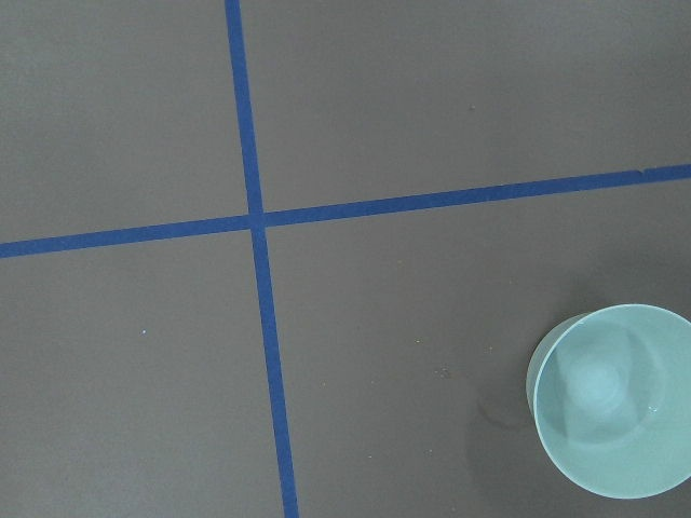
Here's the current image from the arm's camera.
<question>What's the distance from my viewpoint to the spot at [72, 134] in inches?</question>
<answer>13.6</answer>
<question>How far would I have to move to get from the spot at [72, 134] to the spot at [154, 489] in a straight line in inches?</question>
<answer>10.1</answer>
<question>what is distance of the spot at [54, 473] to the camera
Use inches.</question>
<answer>13.9</answer>
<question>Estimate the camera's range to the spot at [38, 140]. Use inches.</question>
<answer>13.6</answer>
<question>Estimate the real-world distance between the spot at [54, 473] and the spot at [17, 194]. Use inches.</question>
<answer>7.8</answer>
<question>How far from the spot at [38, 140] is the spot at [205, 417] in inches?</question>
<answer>8.9</answer>
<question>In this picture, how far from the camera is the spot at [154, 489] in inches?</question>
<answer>14.0</answer>
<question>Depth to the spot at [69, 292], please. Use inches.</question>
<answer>13.8</answer>
